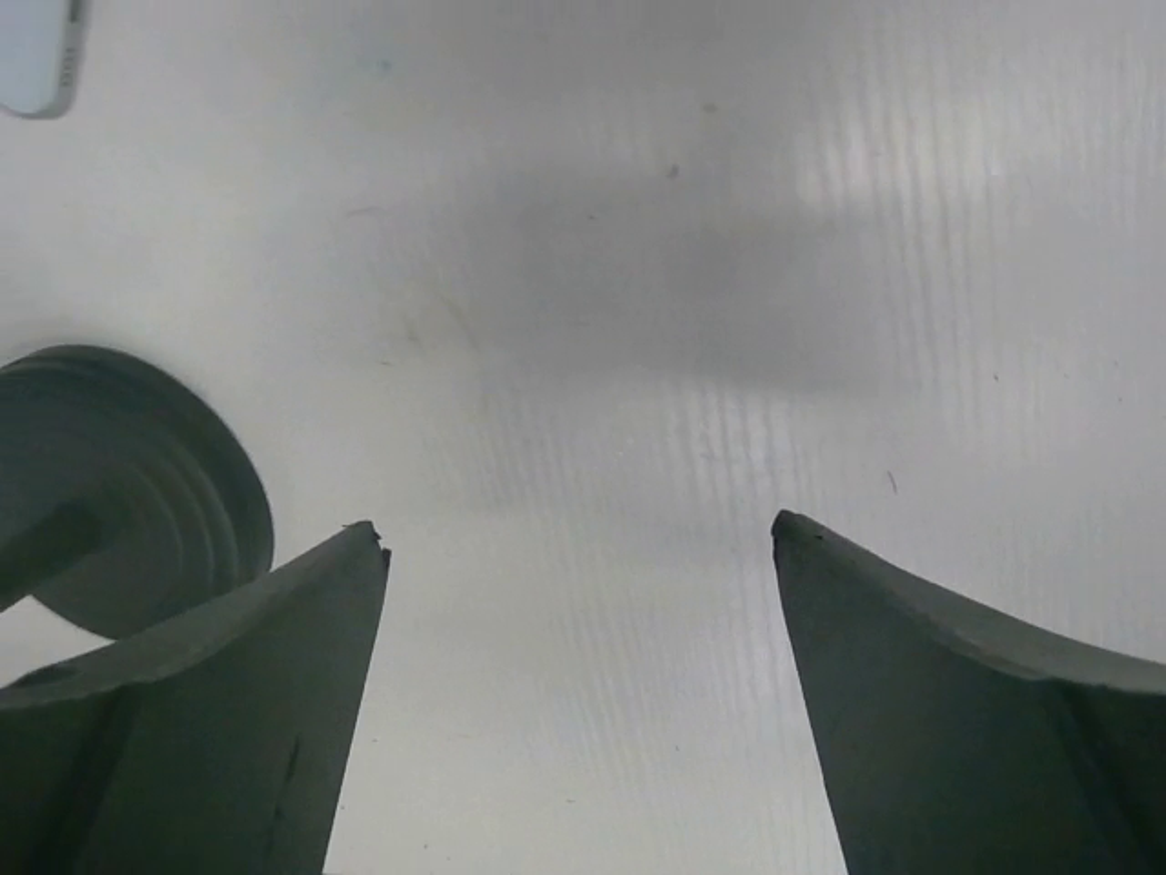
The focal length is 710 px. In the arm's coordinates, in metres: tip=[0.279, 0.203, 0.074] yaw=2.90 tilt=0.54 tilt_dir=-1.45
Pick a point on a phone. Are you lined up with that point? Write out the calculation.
Phone: at (30, 99)
Where the gripper would land: (624, 433)
Gap right in the picture ≈ -0.171 m
Gap up in the picture ≈ 0.090 m
Picture right, in the arm's axes = (cos(yaw), sin(yaw)) = (cos(2.90), sin(2.90)) = (-0.971, 0.239)
Picture up, in the arm's axes = (-sin(yaw), cos(yaw)) = (-0.239, -0.971)
Move = gap right · picture right + gap up · picture up = -0.171 · (-0.971, 0.239) + 0.090 · (-0.239, -0.971) = (0.145, -0.128) m
Target = tip + move = (0.279, 0.203) + (0.145, -0.128) = (0.424, 0.075) m
Distance to move = √(0.145² + (-0.128)²) = 0.193 m
Lined up (within 0.02 m)? 0.193 ≥ 0.02, so no
